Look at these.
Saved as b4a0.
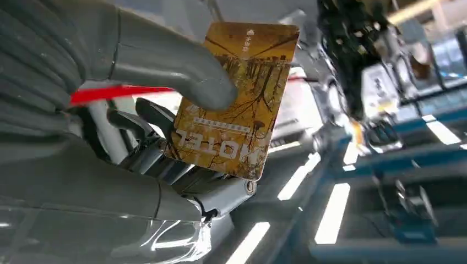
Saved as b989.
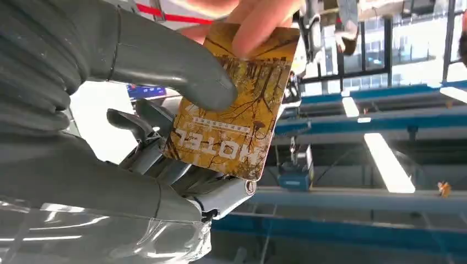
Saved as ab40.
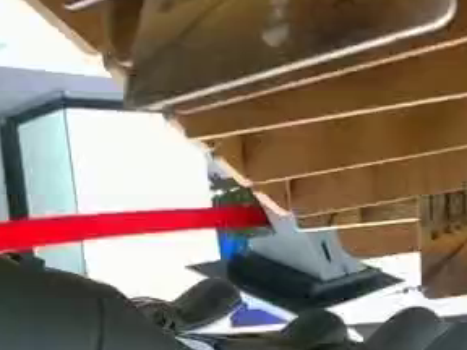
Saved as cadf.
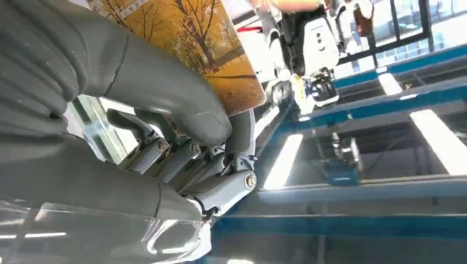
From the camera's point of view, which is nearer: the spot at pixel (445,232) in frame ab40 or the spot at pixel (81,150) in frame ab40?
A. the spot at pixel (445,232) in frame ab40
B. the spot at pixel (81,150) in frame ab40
A. the spot at pixel (445,232) in frame ab40
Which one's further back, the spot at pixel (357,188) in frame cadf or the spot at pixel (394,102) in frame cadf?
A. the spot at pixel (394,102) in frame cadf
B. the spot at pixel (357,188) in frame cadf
A. the spot at pixel (394,102) in frame cadf
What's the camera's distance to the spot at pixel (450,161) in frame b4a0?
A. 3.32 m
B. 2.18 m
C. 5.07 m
A. 3.32 m
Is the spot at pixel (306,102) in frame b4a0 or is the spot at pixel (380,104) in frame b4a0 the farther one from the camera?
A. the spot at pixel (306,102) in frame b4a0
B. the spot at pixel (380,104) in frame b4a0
A. the spot at pixel (306,102) in frame b4a0
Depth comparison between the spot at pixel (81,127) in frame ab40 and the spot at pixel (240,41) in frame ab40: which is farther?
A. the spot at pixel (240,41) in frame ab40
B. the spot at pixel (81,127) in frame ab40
B. the spot at pixel (81,127) in frame ab40
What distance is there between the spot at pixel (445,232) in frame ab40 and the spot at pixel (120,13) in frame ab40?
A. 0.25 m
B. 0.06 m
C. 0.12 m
C. 0.12 m
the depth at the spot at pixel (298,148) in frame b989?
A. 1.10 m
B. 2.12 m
B. 2.12 m
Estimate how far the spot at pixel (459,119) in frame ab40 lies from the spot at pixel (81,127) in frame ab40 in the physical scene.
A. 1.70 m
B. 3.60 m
B. 3.60 m
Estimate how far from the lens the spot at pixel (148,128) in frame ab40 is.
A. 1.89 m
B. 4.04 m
B. 4.04 m
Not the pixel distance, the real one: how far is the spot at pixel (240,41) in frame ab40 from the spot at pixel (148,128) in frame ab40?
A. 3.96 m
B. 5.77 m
A. 3.96 m
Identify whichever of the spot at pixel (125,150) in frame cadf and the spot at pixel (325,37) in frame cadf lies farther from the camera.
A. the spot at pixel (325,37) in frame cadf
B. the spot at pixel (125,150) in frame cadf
B. the spot at pixel (125,150) in frame cadf
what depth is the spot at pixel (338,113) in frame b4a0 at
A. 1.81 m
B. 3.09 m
A. 1.81 m
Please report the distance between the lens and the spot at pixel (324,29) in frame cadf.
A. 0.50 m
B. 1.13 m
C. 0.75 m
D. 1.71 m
D. 1.71 m
